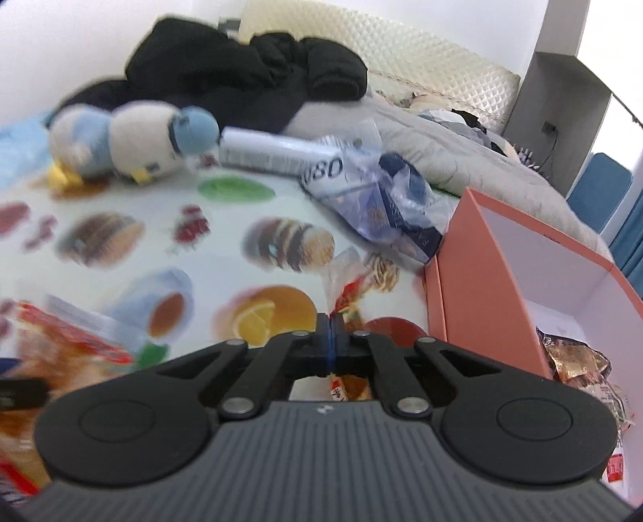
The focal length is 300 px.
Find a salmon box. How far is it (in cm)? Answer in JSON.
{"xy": [522, 249], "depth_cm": 32.0}
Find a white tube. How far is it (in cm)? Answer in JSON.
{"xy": [273, 154], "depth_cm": 42.7}
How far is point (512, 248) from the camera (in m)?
0.32
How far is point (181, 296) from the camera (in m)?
0.23
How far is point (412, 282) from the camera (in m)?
0.33
